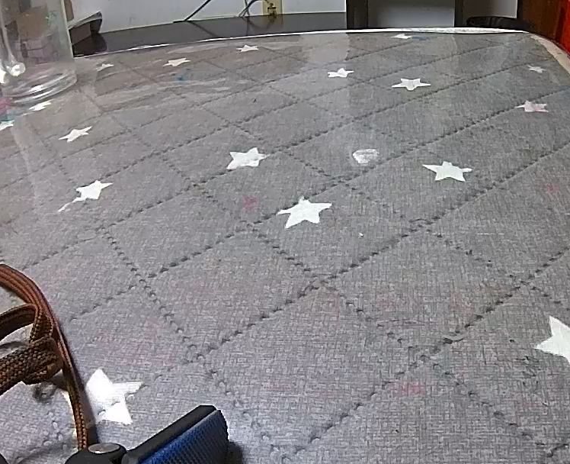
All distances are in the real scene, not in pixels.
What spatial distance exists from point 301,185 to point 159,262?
76 millimetres

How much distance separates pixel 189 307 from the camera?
198 millimetres

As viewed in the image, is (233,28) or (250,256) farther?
(233,28)

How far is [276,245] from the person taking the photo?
223 millimetres

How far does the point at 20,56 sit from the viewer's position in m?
0.441

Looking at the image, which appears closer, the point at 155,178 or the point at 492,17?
the point at 155,178

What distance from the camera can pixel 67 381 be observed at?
0.559ft

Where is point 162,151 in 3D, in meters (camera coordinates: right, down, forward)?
(-0.070, -0.045, 0.316)

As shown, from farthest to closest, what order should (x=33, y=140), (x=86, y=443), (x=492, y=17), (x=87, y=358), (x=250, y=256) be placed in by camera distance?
(x=492, y=17) → (x=33, y=140) → (x=250, y=256) → (x=87, y=358) → (x=86, y=443)

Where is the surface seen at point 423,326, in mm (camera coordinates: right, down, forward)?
(43, 30, 175)

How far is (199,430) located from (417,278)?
0.349 ft

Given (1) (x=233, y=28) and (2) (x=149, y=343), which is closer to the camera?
(2) (x=149, y=343)

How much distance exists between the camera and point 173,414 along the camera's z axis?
15.8cm

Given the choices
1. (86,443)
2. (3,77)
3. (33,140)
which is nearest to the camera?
(86,443)

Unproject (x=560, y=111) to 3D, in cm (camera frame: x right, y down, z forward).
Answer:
(16.2, -7.5, 31.0)

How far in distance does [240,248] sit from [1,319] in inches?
3.89

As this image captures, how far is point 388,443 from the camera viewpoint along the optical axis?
0.140 metres

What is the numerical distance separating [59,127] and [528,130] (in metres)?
0.310

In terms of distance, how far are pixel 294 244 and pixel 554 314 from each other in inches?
3.97

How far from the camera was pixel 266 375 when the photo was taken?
0.167 meters

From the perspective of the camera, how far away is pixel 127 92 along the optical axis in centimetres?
42.2

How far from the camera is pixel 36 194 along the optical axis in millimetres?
296

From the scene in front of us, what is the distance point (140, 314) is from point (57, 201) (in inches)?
4.69
